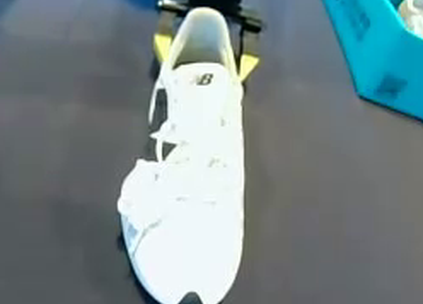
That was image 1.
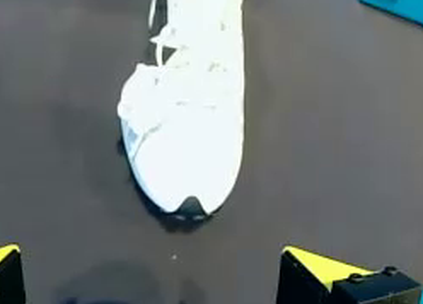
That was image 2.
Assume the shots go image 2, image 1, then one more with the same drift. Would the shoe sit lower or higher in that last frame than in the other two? Lower.
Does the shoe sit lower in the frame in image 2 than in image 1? No.
